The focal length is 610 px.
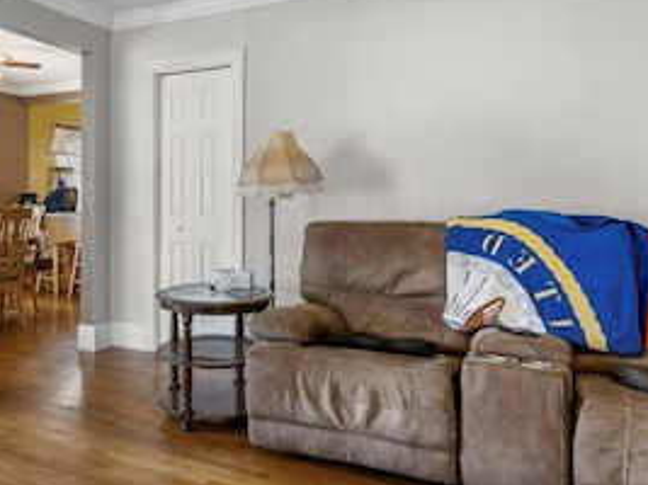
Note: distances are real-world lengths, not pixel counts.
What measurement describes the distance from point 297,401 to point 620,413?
3.73 feet

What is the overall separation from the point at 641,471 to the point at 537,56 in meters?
2.10

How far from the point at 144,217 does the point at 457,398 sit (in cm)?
258

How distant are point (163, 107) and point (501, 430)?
2990 millimetres

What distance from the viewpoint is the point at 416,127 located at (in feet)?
12.5

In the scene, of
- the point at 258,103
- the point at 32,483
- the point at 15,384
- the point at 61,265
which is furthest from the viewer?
the point at 61,265

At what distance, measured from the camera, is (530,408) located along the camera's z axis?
8.43ft

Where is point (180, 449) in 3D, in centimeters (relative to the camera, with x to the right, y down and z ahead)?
(-68, 95, 283)

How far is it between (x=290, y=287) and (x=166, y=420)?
49.3 inches

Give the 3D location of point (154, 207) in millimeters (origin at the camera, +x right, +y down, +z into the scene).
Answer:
(-1270, -258, 4348)

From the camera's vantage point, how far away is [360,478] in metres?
2.79

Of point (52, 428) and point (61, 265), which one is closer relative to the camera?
point (52, 428)

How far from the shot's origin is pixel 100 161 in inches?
169

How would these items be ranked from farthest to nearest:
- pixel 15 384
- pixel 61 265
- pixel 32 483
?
pixel 61 265
pixel 15 384
pixel 32 483

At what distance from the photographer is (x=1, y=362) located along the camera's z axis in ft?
12.7

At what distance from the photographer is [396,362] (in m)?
2.76

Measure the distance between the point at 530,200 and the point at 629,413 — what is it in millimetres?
1452

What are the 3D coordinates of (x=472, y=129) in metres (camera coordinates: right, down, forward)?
(0.75, -0.65, 3.73)

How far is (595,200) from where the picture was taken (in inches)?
142

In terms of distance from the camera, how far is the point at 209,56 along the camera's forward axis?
413cm

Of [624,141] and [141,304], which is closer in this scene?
[624,141]

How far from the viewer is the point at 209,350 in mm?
3446

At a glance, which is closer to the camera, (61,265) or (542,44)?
(542,44)
